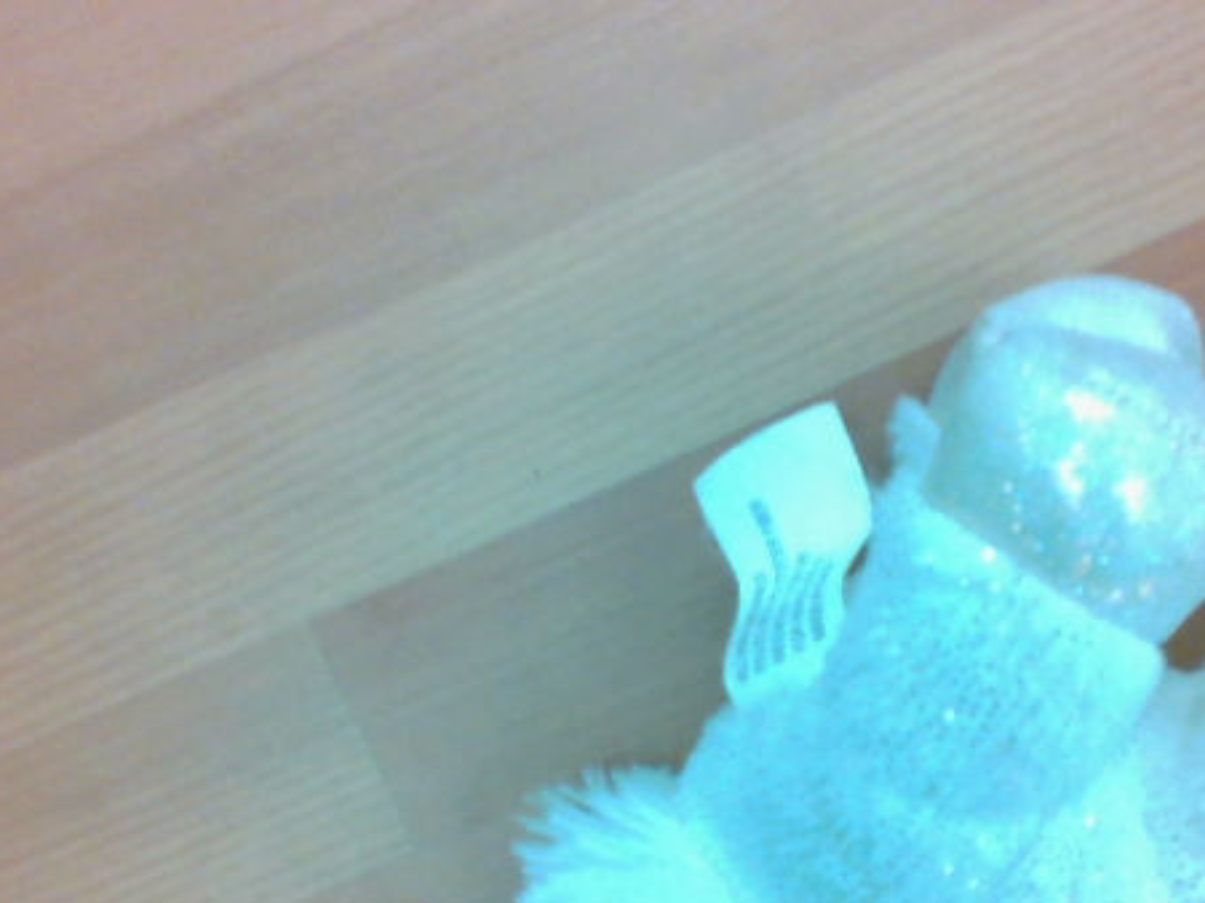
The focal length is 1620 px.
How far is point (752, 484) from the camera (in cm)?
24.8
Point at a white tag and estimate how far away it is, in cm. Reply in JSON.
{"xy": [786, 506], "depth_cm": 24.7}
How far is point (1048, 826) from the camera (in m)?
0.220
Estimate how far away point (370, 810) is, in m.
0.278
